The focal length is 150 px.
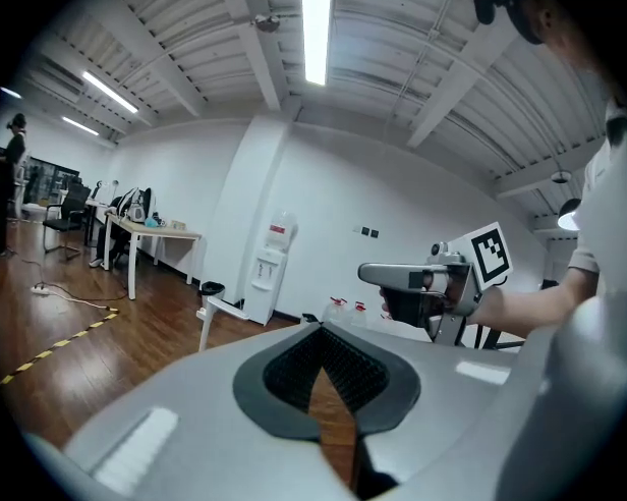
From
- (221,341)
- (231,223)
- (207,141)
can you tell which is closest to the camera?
(221,341)

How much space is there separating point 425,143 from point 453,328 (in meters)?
2.733

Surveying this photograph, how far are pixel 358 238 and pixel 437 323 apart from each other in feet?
5.795

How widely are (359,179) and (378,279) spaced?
1980mm

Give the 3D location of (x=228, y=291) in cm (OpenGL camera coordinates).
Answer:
(-103.6, -50.3, -171.4)

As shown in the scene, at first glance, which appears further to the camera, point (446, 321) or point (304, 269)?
point (304, 269)

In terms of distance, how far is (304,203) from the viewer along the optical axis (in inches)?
73.89

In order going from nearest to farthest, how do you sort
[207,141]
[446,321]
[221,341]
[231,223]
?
[446,321]
[221,341]
[231,223]
[207,141]

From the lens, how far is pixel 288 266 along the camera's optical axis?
190.6 centimetres

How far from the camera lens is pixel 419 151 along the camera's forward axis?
1695 millimetres

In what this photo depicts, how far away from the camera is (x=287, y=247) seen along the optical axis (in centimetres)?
187.1

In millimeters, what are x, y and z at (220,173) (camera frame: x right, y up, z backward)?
(-1383, 1133, -1944)

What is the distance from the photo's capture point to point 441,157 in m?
1.668

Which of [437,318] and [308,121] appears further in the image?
[308,121]

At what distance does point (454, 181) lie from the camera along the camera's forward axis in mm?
1728

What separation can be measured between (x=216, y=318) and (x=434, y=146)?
3.700 m

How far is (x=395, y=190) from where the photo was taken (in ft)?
5.922

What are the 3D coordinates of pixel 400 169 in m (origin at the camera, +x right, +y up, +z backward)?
(1.189, 1.115, -1.787)

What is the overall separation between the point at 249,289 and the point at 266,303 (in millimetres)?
242

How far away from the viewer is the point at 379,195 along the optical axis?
182.1cm

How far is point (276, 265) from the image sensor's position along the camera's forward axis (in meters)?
1.627

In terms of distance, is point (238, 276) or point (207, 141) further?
point (207, 141)

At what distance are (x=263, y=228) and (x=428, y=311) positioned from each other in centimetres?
194.3
